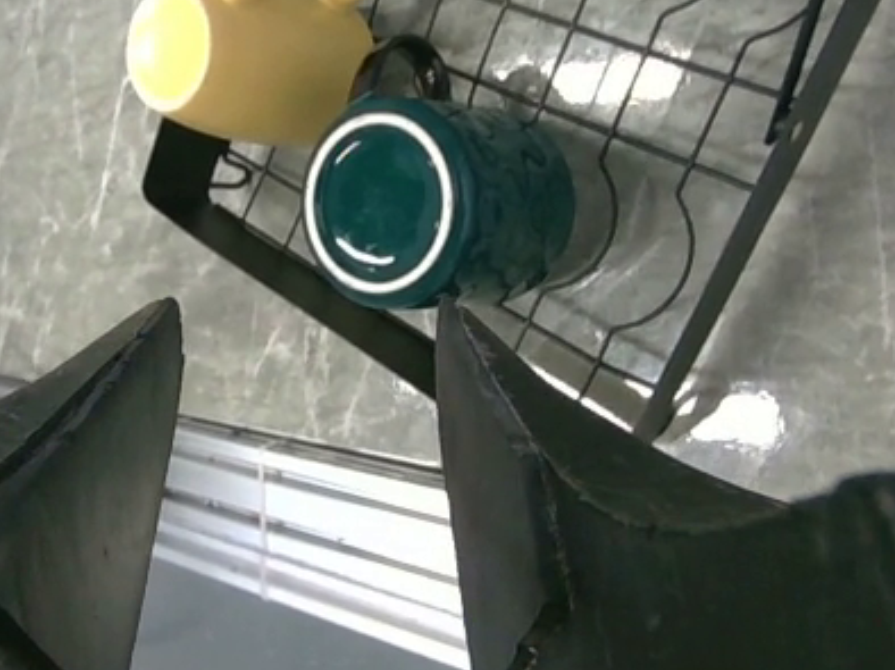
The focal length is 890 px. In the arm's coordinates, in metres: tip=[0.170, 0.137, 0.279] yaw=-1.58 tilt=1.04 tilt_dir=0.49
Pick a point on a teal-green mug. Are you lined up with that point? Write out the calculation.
Teal-green mug: pixel (437, 201)
Where the gripper would land, going straight down: (725, 256)
Gap right in the image ≈ -0.081 m
Gap up in the image ≈ 0.020 m
Image right, in the arm's axes = (cos(yaw), sin(yaw)) = (cos(-1.58), sin(-1.58)) = (-0.009, -1.000)
Image up, in the arm's axes = (-sin(yaw), cos(yaw)) = (1.000, -0.009)
Move = gap right × image right + gap up × image up = -0.081 × (-0.009, -1.000) + 0.020 × (1.000, -0.009) = (0.021, 0.081) m
New position = tip + move = (0.170, 0.137) + (0.021, 0.081) = (0.191, 0.218) m
Length of the move = √(0.021² + 0.081²) = 0.084 m
Lined up (within 0.02 m)? 0.084 ≥ 0.02, so no
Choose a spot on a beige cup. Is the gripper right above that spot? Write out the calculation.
Beige cup: pixel (251, 57)
Where the gripper would land, going straight down: (725, 256)
Gap right in the image ≈ -0.180 m
Gap up in the image ≈ 0.082 m
Image right, in the arm's axes = (cos(yaw), sin(yaw)) = (cos(-1.58), sin(-1.58)) = (-0.009, -1.000)
Image up, in the arm's axes = (-sin(yaw), cos(yaw)) = (1.000, -0.009)
Move = gap right × image right + gap up × image up = -0.180 × (-0.009, -1.000) + 0.082 × (1.000, -0.009) = (0.084, 0.179) m
New position = tip + move = (0.170, 0.137) + (0.084, 0.179) = (0.254, 0.316) m
Length of the move = √(0.084² + 0.179²) = 0.198 m
Lined up (within 0.02 m)? 0.198 ≥ 0.02, so no
